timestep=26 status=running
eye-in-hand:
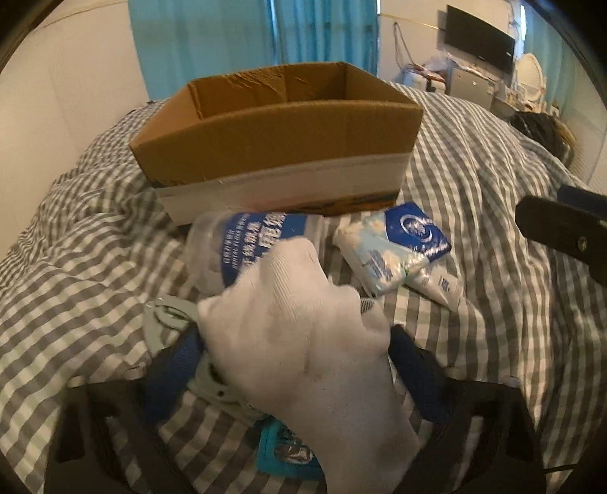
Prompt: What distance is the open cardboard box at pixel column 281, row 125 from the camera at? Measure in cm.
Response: Approximately 13.0cm

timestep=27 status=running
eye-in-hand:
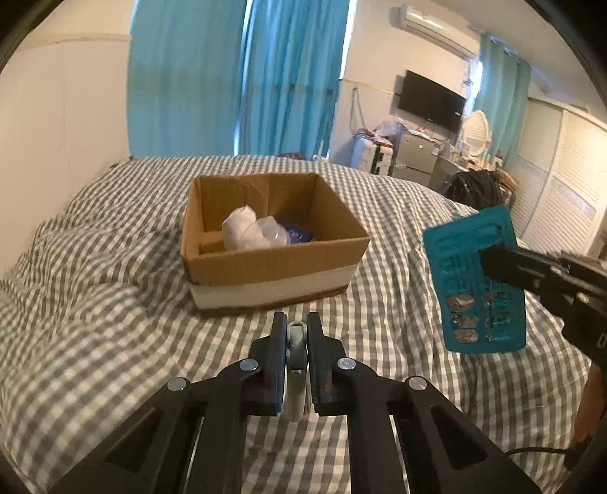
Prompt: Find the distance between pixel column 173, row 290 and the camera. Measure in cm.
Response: Approximately 28.5cm

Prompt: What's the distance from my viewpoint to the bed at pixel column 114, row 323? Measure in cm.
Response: Approximately 20.1cm

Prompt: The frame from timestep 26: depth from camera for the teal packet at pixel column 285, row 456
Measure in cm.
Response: Approximately 9.6cm

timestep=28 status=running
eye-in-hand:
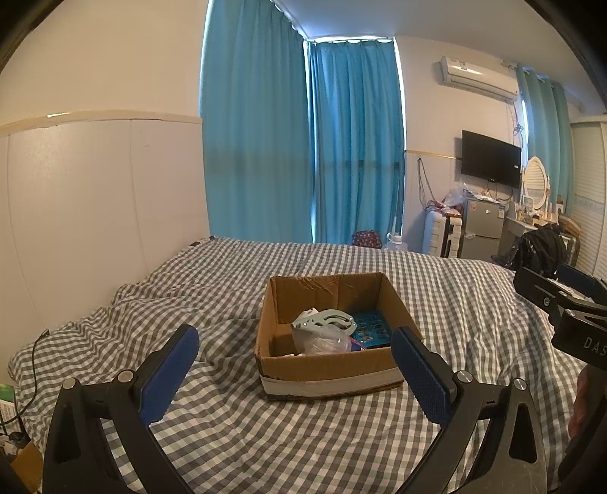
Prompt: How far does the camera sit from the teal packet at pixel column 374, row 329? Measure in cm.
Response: Approximately 38.1cm

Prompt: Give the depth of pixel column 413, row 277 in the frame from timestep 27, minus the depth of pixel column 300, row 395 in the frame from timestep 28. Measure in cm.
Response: 8.1cm

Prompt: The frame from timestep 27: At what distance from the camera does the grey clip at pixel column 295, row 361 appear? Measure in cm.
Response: Approximately 9.6cm

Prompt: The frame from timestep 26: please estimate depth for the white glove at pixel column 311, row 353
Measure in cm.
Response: Approximately 8.0cm

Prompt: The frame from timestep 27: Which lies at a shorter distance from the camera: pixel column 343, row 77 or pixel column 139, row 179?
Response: Pixel column 139, row 179

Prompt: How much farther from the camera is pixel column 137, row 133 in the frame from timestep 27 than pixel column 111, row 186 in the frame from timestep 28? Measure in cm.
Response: 25.5cm

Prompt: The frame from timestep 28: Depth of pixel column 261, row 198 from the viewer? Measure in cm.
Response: Approximately 142.0cm

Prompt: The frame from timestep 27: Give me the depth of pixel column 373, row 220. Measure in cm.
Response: Approximately 49.6cm

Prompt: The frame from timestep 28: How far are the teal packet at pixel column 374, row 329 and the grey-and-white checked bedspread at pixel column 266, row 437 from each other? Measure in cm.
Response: Approximately 25.1cm

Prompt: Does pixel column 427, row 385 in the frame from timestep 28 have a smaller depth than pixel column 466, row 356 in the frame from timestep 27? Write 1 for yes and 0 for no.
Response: 1

